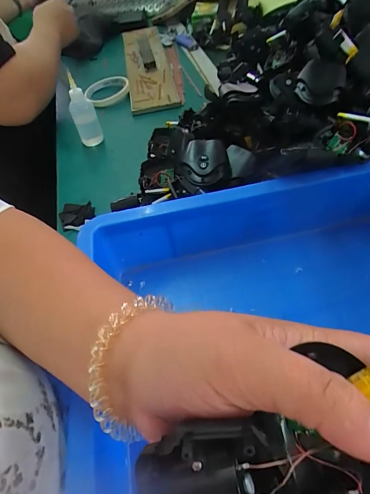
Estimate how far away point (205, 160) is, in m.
0.338
